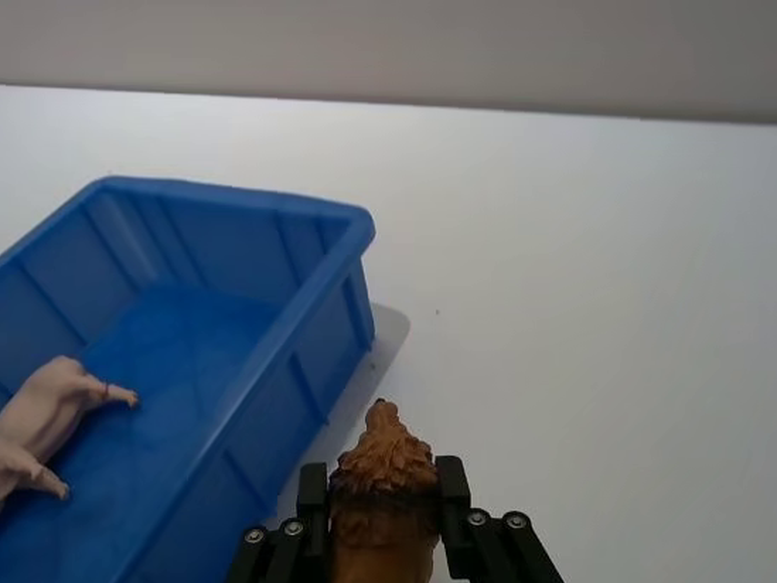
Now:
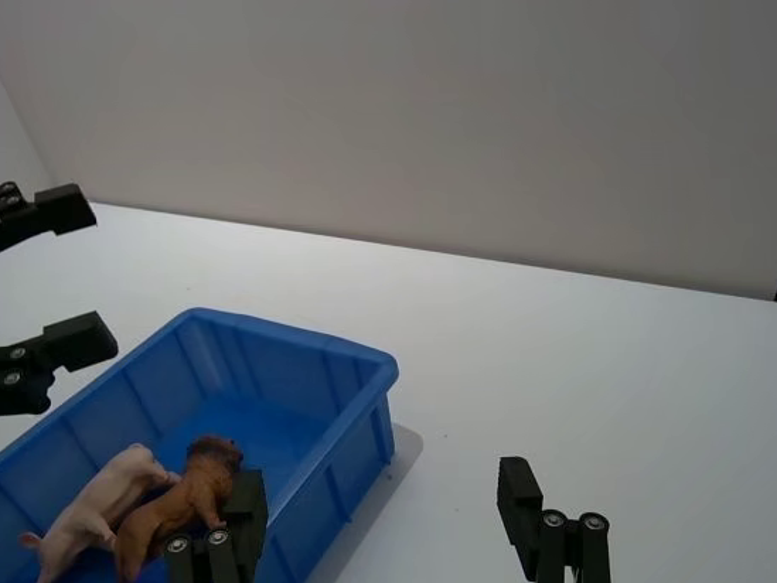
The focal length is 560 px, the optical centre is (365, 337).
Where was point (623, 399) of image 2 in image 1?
[647, 252]
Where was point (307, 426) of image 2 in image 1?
[266, 315]
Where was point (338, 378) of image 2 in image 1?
[298, 248]
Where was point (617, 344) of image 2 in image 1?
[634, 190]
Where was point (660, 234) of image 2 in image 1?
[682, 50]
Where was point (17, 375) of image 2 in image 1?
out of view
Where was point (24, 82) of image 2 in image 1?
out of view
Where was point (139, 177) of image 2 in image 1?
[37, 43]
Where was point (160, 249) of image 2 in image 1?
[74, 129]
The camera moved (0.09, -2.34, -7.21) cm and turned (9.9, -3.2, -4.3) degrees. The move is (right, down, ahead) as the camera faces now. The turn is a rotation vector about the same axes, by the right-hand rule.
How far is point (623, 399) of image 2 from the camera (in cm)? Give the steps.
Match in image 1: (647, 252)
Lens distortion: small
With the camera's turn undone = (647, 252) rotated by (-9.9, 3.2, 4.3) degrees = (687, 371)
Shift in x = 687 - 623 = 64 px
Pixels from centre = 687 - 365 = 322 px
Depth = (focal length · move right - pixels from centre · move ahead) / shift = (560 · 0.09 - 322 · (-7.21)) / 64 = (50.4 - (-2321.62)) / 64 = 2372.02 / 64 = 37.1 cm
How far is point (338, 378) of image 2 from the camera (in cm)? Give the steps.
Match in image 1: (298, 248)
Lens distortion: small
With the camera's turn undone = (298, 248) rotated by (-9.9, 3.2, 4.3) degrees = (333, 342)
Shift in y = 342 - 378 = -36 px
Pixels from centre = 342 - 337 = 5 px
Depth = (focal length · move down - pixels from centre · move ahead) / shift = (560 · (-2.34) - 5 · (-7.21)) / (-36) = (-1310.4 - (-36.05)) / (-36) = -1274.35 / (-36) = 35.4 cm
